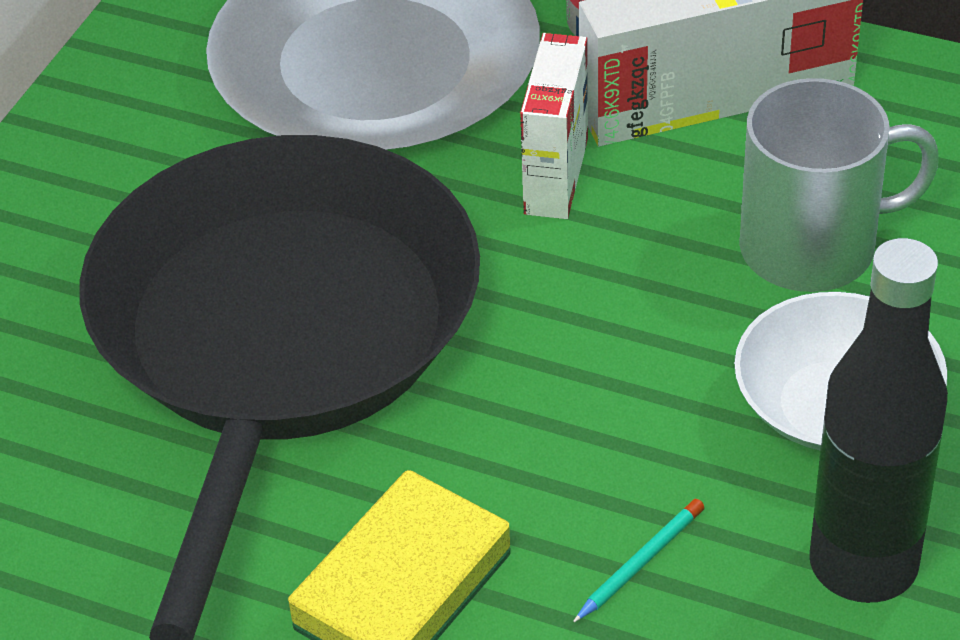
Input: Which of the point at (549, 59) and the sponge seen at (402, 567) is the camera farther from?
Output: point at (549, 59)
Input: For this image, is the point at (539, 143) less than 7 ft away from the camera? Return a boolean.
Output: true
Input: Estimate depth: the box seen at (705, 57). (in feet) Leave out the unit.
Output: 5
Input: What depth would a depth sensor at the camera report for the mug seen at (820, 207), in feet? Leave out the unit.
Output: 4
